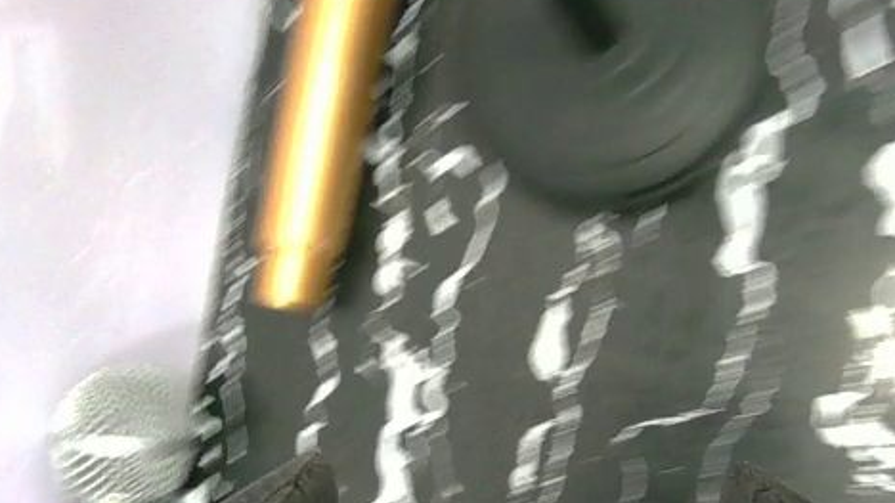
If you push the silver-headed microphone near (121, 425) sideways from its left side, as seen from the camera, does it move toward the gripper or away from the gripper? toward the gripper
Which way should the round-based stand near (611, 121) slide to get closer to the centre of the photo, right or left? left
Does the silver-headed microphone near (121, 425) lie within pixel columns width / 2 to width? no
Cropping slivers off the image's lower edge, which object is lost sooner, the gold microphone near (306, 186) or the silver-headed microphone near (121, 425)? the silver-headed microphone
